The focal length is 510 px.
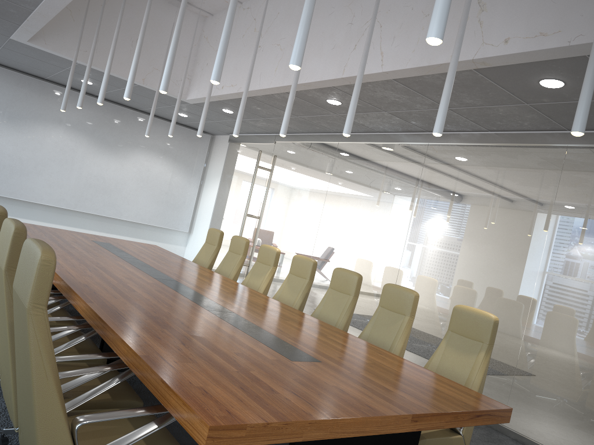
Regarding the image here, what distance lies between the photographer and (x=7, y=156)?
10.3 metres

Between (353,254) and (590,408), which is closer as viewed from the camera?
(590,408)

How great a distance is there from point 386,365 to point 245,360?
1228mm

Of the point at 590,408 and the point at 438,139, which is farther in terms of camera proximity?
the point at 438,139

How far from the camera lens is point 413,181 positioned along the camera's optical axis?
7515 millimetres

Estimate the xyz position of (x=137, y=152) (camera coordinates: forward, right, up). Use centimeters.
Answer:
(1178, -366, 160)

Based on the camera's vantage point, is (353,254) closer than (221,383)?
No

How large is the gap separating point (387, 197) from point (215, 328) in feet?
15.6

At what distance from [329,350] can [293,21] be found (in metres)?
4.69

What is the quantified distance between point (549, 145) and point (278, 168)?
547 centimetres

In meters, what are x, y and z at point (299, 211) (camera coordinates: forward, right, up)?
(9.55, 0.04, 0.20)

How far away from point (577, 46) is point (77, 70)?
313 inches

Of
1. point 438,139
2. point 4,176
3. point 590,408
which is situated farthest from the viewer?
point 4,176

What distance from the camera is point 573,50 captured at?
12.5 ft

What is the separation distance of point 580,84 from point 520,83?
492 millimetres

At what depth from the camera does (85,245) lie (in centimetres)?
653

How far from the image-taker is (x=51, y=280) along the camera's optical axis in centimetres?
224

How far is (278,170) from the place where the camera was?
34.0 feet

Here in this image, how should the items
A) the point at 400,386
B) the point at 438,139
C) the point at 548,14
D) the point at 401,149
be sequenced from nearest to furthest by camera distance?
1. the point at 400,386
2. the point at 548,14
3. the point at 438,139
4. the point at 401,149

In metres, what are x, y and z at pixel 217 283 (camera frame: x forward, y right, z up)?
(5.92, -0.91, -0.70)

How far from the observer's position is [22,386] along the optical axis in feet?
8.02

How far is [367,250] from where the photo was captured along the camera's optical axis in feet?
26.2

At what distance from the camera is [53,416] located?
2.24 meters
